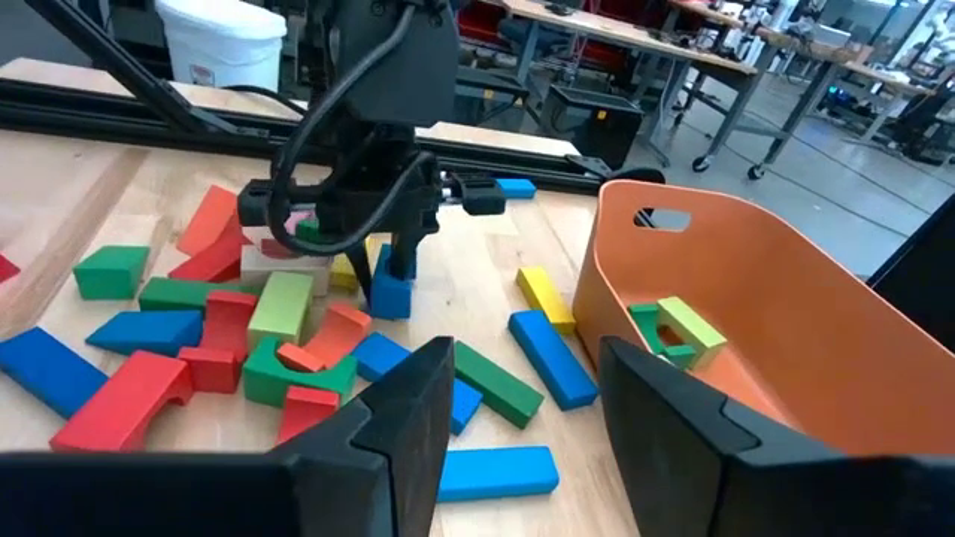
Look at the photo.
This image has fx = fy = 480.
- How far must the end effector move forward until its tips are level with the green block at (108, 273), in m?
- 0.195 m
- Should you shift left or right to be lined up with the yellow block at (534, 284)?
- Right
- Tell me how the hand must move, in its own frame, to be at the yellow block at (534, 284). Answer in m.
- Right by 0.037 m, then down by 0.107 m, then forward by 0.304 m
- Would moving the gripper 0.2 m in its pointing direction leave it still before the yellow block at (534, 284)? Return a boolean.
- True
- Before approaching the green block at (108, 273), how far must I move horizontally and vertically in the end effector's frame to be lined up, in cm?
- Left by 25.3 cm, then down by 5.5 cm
